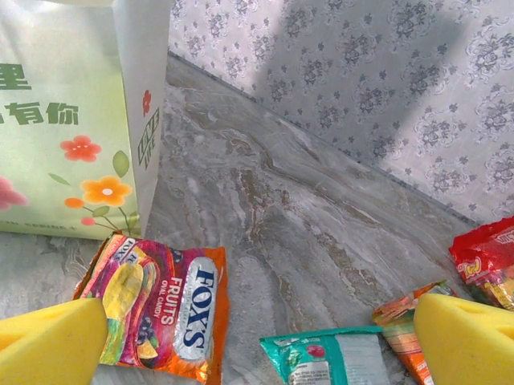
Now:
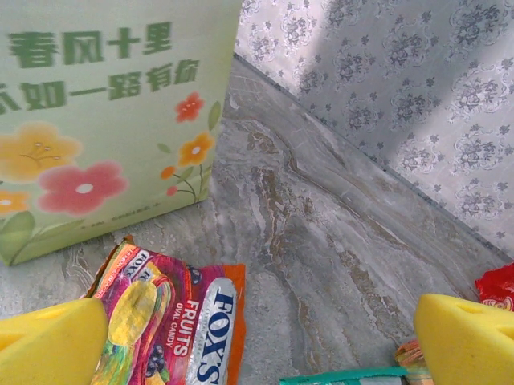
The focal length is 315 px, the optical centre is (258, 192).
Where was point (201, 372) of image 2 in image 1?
[187, 338]
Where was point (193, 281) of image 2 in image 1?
[175, 261]
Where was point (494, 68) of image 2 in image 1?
[432, 55]
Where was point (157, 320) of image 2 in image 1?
[144, 296]
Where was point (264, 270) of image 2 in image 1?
[246, 255]
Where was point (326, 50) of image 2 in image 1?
[289, 60]
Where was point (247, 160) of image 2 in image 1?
[226, 163]
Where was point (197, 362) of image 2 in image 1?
[183, 330]
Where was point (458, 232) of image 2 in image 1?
[432, 208]
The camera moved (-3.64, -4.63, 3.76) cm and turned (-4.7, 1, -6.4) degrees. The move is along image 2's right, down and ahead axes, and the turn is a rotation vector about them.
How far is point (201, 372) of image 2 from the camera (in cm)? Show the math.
Same point in image 1: (187, 338)
Lens distortion: small
With the camera's turn undone = (187, 338) rotated by (4.7, -1, 6.4) degrees = (170, 300)
Disparity in y = 300 − 372 = -72 px
Pixels from centre = 300 − 192 = 108 px
Depth = (focal length × move down − pixels from centre × move ahead) ÷ disparity = (315 × (-4.63) − 108 × 3.76) ÷ (-72) = (-1458.45 − 406.08) ÷ (-72) = -1864.53 ÷ (-72) = 25.9 cm
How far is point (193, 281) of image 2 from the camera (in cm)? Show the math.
Same point in image 1: (175, 261)
Lens distortion: small
With the camera's turn undone = (175, 261) rotated by (4.7, -1, 6.4) degrees = (165, 225)
Disparity in y = 225 − 281 = -56 px
Pixels from centre = 225 − 192 = 33 px
Depth = (focal length × move down − pixels from centre × move ahead) ÷ disparity = (315 × (-4.63) − 33 × 3.76) ÷ (-56) = (-1458.45 − 124.08) ÷ (-56) = -1582.53 ÷ (-56) = 28.3 cm
